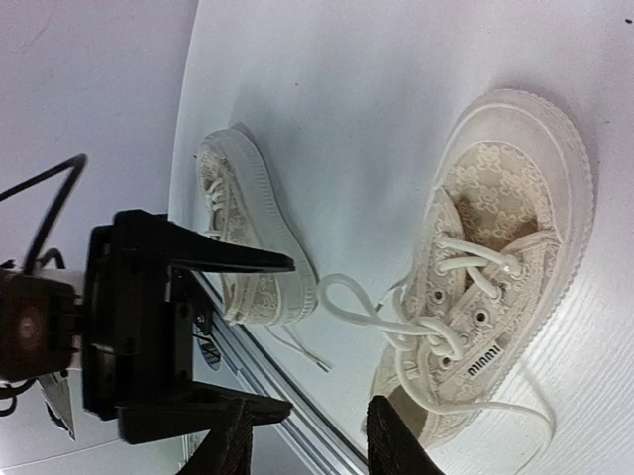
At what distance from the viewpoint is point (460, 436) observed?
232mm

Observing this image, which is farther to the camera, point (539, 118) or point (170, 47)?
point (170, 47)

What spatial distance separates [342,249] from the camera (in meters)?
0.31

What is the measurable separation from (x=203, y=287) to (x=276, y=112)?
321 mm

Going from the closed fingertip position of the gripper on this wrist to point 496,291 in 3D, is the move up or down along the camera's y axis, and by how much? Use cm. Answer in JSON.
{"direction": "up", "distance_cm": 2.4}

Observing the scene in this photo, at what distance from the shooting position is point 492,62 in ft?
0.59

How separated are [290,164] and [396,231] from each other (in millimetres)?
144

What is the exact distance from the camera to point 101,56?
0.45 m

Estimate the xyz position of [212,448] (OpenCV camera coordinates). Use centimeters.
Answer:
(-2.1, 4.6, 6.3)

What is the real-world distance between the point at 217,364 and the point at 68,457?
159.2 cm

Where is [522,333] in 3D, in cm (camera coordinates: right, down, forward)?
(11.5, 5.2, 15.5)

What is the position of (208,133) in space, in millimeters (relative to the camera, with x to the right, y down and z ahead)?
(-155, -161, 491)

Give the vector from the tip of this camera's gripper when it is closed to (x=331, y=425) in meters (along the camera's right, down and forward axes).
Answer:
(0.023, 0.166, 0.262)

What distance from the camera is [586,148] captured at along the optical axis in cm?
14.7

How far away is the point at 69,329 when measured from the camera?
135 mm

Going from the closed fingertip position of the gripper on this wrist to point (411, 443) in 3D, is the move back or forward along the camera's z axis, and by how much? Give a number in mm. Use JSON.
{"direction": "back", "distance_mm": 27}

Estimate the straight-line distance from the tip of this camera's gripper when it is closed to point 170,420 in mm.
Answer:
79

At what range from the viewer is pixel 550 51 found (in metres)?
0.15

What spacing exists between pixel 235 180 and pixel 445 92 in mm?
229

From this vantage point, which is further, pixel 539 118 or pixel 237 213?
pixel 237 213

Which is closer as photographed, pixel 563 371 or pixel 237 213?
pixel 563 371

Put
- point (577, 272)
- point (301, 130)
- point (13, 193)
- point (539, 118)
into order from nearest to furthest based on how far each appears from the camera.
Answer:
point (539, 118) < point (577, 272) < point (301, 130) < point (13, 193)

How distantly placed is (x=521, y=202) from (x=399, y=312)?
0.10 m

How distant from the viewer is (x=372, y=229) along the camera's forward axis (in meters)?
0.28

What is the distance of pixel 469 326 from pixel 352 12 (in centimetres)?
27.1

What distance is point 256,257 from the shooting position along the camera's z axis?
0.15 metres

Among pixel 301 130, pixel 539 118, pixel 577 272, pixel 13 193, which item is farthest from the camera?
pixel 13 193
